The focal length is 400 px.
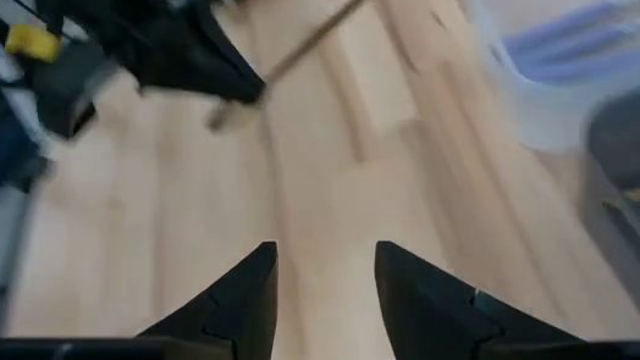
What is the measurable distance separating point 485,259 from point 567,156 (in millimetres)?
94

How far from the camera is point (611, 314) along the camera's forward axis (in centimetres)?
23.4

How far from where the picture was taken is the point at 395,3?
0.422 m

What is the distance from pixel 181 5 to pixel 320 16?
0.813 ft

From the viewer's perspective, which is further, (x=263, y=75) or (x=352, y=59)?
(x=263, y=75)

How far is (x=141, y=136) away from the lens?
0.467m

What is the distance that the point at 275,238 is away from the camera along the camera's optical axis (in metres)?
0.334

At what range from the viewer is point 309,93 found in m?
0.401

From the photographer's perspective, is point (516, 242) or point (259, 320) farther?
point (516, 242)

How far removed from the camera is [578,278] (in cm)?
24.8

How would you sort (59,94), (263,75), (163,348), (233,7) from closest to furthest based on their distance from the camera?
1. (163,348)
2. (59,94)
3. (263,75)
4. (233,7)

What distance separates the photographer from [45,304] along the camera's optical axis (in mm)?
388

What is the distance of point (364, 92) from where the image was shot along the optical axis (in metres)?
0.377

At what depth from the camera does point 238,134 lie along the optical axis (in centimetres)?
40.8

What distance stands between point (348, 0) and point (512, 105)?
0.226m

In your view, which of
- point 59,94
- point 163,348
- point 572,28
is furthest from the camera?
point 572,28

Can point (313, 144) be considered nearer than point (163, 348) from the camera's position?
No

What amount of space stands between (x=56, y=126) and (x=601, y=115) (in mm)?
281

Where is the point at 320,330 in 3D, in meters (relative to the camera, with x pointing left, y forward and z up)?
(0.000, 0.284, -0.109)

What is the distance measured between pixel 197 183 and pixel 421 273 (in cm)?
34.4

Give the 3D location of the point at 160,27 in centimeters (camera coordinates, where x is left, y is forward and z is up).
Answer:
(9.0, 21.9, 8.6)

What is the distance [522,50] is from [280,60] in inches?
9.28

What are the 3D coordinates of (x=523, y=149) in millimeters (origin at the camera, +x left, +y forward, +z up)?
(-148, 299, 22)
